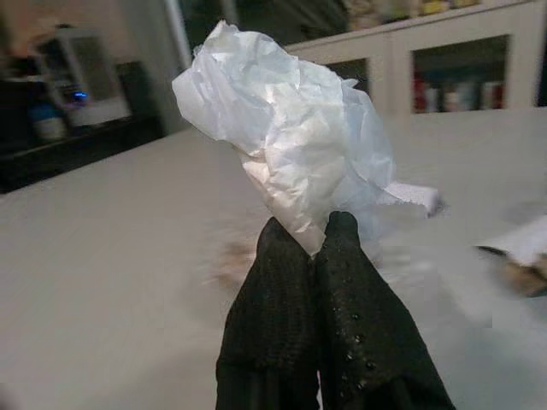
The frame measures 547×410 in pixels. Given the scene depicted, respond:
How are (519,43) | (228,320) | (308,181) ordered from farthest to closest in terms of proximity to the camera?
(519,43)
(308,181)
(228,320)

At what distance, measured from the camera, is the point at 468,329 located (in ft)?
0.629

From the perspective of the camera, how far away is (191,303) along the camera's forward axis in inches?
10.15

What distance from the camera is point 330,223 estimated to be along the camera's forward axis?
9.0cm

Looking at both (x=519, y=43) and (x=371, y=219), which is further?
(x=519, y=43)

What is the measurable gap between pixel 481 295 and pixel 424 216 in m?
0.114

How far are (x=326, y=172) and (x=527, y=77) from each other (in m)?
1.045

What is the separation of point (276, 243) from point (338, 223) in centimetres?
1.8

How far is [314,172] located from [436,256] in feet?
0.682

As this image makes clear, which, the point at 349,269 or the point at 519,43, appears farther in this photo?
the point at 519,43

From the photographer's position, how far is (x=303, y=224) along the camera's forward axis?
87 mm

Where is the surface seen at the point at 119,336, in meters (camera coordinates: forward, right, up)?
(0.238, -0.106, -0.091)

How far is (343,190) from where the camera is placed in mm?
94

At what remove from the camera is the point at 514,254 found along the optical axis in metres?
0.219

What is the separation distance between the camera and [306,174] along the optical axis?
0.288ft

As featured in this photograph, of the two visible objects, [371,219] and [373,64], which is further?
[373,64]

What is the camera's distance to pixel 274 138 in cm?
8.8

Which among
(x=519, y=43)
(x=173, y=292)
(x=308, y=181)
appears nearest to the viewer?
(x=308, y=181)

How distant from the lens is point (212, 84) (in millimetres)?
91

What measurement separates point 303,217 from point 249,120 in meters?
0.029

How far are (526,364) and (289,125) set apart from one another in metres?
0.173

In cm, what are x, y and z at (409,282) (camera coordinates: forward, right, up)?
(23.7, 9.4, -5.3)

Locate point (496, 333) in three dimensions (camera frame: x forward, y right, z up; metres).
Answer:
(0.186, 0.121, -0.070)
